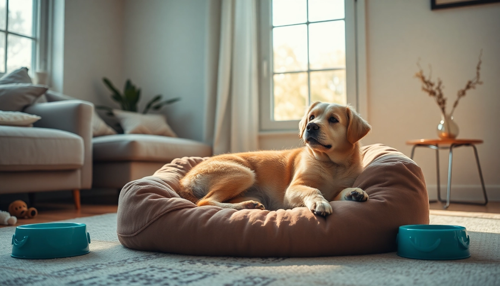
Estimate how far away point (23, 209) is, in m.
2.742
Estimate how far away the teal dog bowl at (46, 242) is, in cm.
146.0
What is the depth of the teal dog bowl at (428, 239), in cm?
139.6
